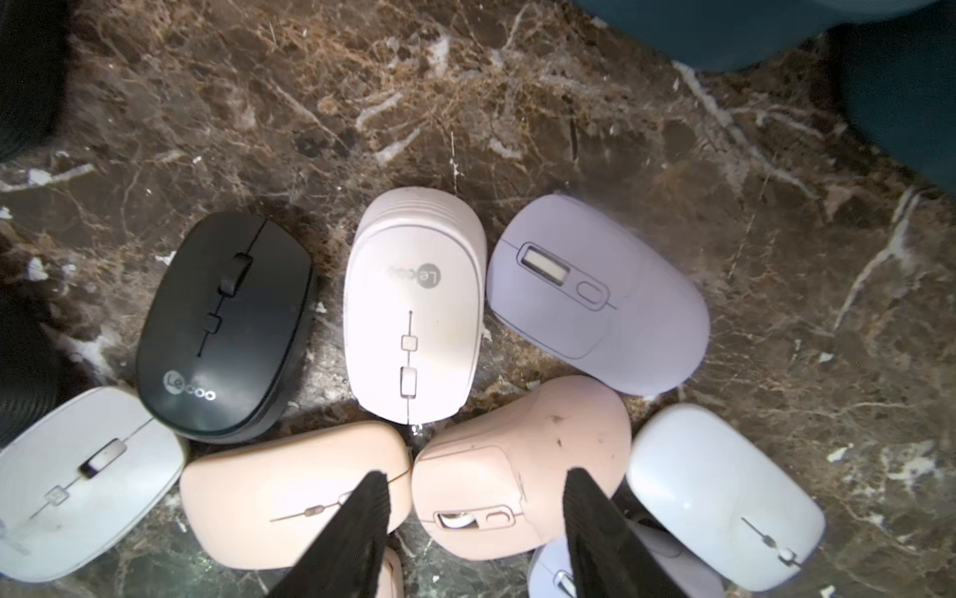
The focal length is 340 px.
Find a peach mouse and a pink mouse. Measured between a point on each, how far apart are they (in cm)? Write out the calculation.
Peach mouse: at (290, 492), depth ≈ 15.6 cm
Pink mouse: at (521, 444), depth ≈ 14.5 cm
Offset across the image ≈ 10.9 cm
Depth offset = 15.6 − 14.5 = 1.1 cm
Straight-line distance = √(offset across the image² + depth offset²) = √(10.9² + 1.1²) = 11.0 cm
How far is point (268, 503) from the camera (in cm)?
15.5
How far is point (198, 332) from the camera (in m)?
0.14
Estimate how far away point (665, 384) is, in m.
0.15
